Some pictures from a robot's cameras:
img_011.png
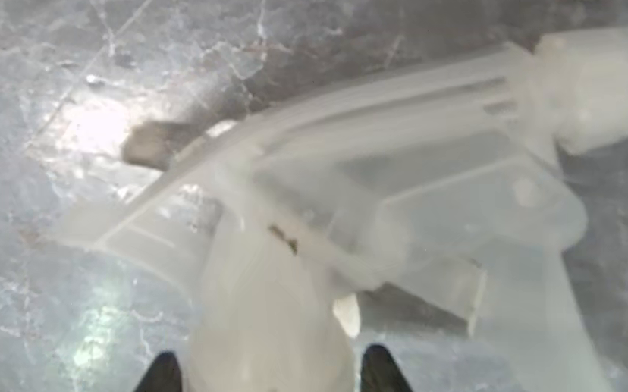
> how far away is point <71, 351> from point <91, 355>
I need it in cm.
0.5
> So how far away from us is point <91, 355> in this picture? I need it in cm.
12.7
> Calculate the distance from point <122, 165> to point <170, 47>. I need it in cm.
2.6
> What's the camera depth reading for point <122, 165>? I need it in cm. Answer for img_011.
9.7
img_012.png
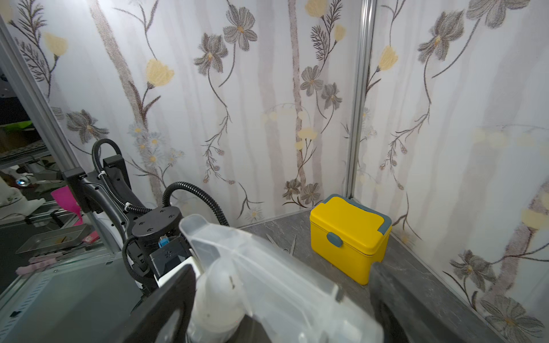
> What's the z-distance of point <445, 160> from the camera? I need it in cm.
54.3
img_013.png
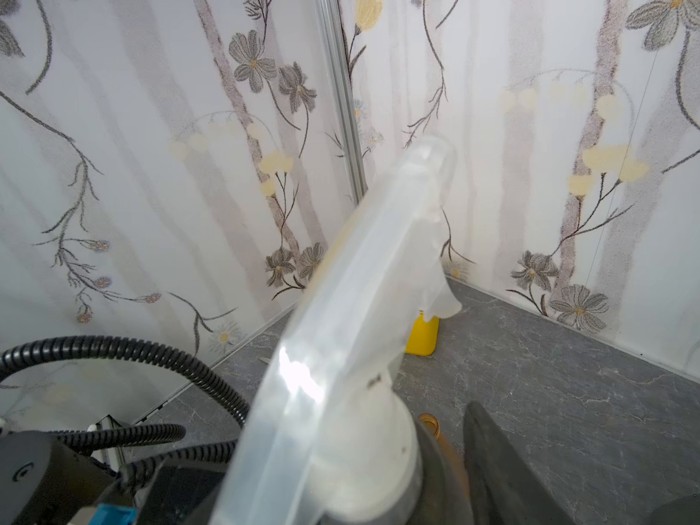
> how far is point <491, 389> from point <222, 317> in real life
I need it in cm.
60.6
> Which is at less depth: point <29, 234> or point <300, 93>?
point <29, 234>
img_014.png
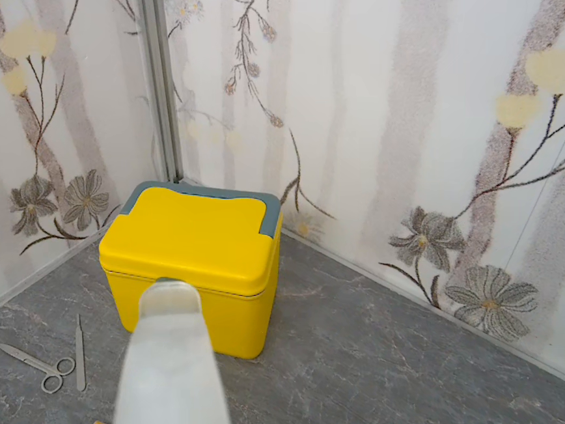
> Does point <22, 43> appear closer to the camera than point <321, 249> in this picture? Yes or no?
yes
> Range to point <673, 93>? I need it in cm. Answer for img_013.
34.9
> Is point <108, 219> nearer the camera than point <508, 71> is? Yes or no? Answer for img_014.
no
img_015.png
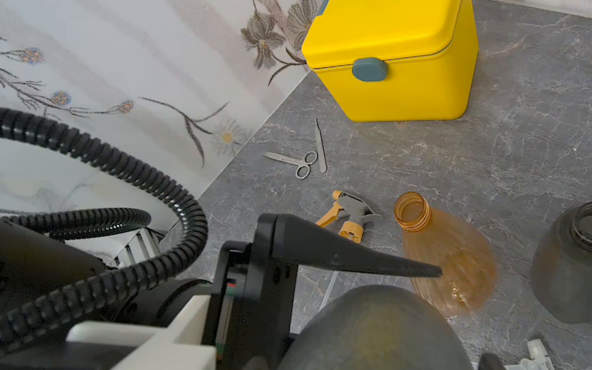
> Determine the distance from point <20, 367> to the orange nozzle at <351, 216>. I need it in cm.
40.8
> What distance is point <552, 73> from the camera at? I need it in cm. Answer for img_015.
40.8
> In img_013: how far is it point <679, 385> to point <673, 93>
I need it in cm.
41.9
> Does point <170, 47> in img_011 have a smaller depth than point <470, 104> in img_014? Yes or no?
yes
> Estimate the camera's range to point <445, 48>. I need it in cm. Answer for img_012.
49.7
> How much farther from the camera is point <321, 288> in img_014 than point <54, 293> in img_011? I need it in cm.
56.9
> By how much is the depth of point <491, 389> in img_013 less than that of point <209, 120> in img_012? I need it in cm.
17.7
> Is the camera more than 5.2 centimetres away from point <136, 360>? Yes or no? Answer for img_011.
yes
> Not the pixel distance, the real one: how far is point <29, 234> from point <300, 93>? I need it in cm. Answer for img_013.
53.2
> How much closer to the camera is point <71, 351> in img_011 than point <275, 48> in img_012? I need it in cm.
53.1
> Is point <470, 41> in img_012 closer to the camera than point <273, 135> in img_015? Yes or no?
yes
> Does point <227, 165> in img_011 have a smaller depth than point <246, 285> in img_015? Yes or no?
yes
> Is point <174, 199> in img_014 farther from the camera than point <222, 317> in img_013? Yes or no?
no
